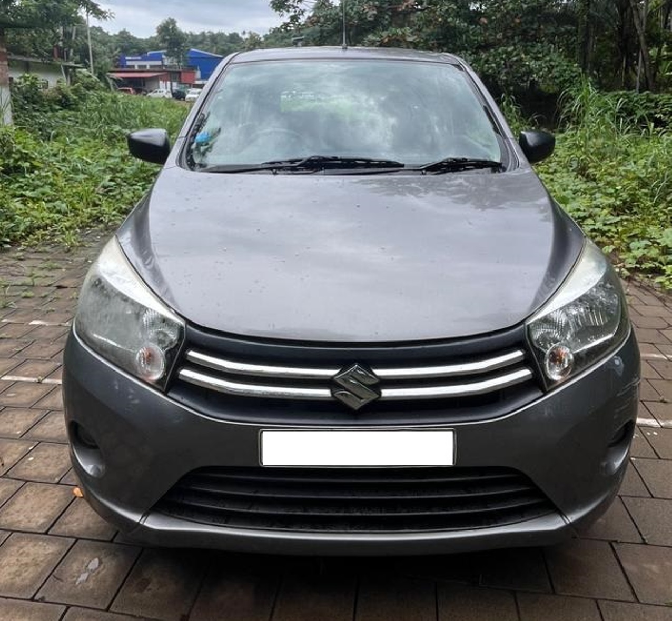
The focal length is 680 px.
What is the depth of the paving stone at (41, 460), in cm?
246.7
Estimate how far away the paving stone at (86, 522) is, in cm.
212.9
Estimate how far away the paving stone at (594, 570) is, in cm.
192.6
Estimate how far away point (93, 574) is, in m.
1.92
